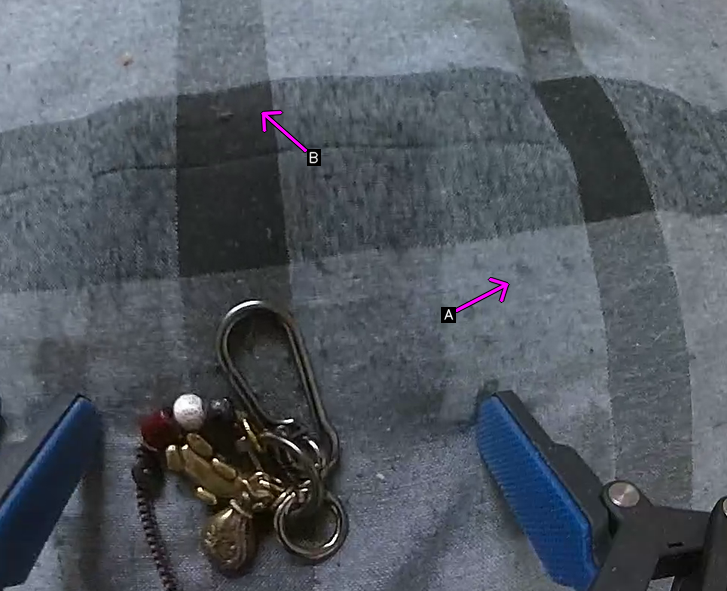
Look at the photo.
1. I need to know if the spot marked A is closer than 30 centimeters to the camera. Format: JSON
{"answer": true}
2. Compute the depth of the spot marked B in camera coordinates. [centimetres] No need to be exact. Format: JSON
{"answer_cm": 12}
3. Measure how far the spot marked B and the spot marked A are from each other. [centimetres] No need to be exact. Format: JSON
{"answer_cm": 8}
